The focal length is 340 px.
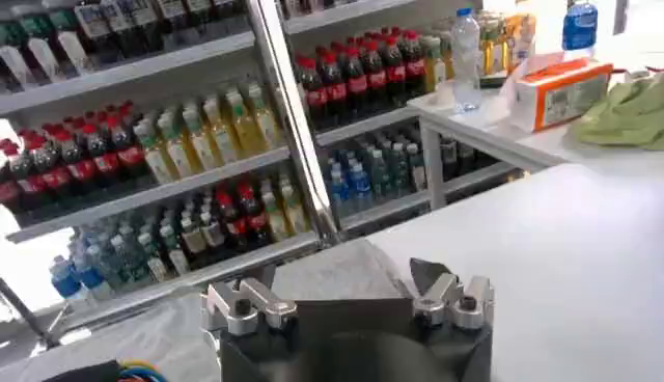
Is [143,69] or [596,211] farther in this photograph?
[143,69]

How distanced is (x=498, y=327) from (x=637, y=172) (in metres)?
0.325

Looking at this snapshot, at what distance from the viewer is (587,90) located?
0.599m

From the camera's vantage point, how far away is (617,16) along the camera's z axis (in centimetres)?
188.8

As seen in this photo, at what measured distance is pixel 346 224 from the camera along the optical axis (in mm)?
1235

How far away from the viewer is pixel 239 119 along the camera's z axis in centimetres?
108.2

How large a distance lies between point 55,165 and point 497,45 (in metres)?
1.476

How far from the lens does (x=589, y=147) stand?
1.733 ft

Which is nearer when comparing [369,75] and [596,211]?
[596,211]

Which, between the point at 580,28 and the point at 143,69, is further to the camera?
the point at 143,69

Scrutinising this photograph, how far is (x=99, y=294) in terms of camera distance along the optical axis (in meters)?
1.152

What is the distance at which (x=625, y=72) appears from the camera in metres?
0.713

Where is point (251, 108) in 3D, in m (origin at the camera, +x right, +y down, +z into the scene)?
(-0.274, -0.287, 1.109)

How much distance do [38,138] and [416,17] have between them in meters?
1.426

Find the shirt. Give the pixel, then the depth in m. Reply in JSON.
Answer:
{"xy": [627, 114], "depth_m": 0.492}

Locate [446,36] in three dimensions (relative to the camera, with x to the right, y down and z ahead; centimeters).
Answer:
(37.3, -54.2, 115.4)

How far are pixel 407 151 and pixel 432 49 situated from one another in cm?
35.0

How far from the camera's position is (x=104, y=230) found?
121.9cm
